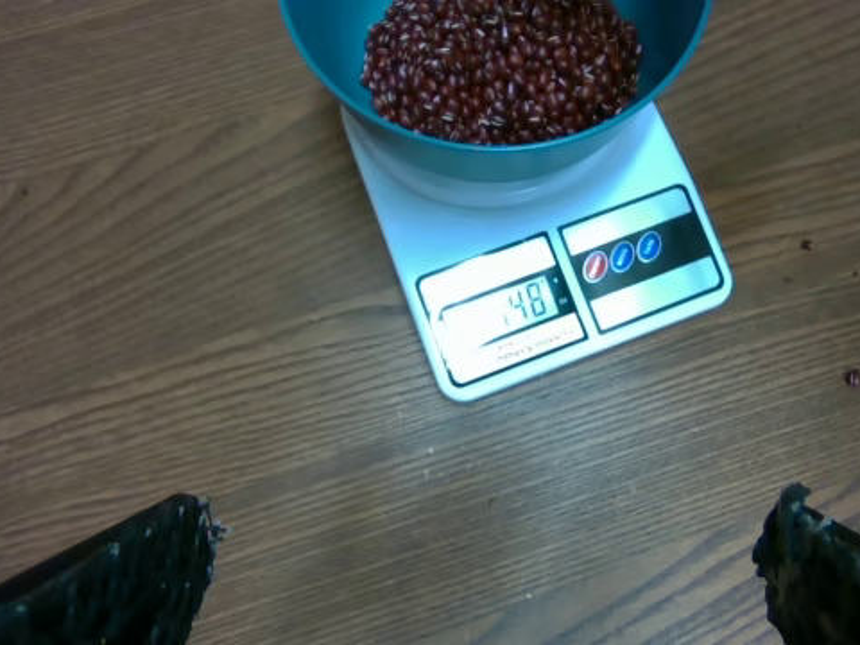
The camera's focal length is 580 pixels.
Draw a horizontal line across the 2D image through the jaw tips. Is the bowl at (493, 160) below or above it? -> above
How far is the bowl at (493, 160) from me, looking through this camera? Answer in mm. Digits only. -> 214
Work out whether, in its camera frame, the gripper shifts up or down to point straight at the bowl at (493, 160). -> up
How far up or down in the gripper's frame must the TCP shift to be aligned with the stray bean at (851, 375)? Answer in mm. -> down 78
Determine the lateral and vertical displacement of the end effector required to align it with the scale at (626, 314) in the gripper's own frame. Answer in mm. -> right 63 and down 47
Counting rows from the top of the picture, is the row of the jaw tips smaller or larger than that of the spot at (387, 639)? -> smaller
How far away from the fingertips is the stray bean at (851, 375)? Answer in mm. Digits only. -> 264
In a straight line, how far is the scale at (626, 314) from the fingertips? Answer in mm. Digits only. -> 199
